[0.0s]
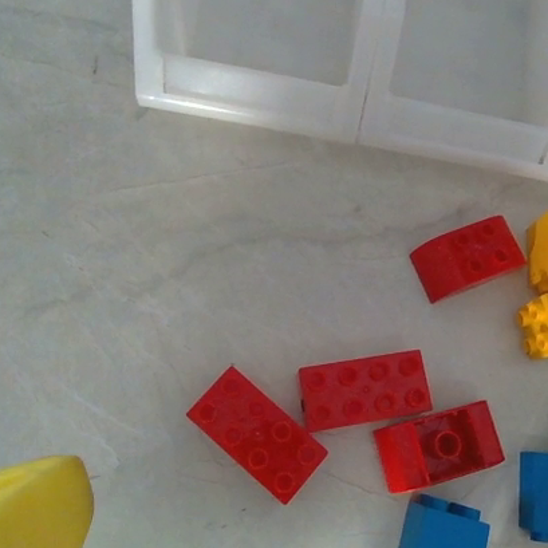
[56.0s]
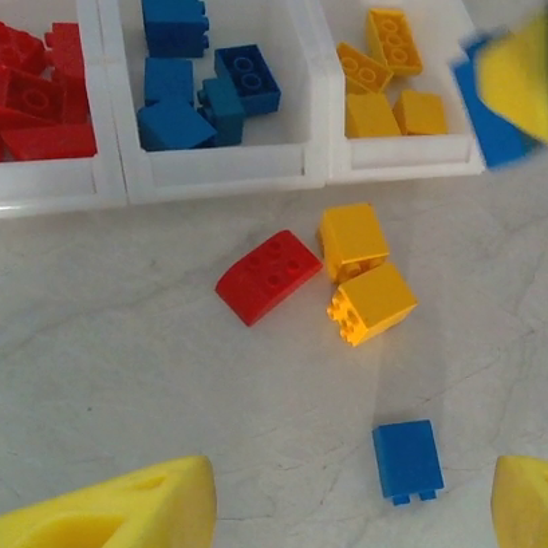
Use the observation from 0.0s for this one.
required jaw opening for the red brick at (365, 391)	3.2 centimetres
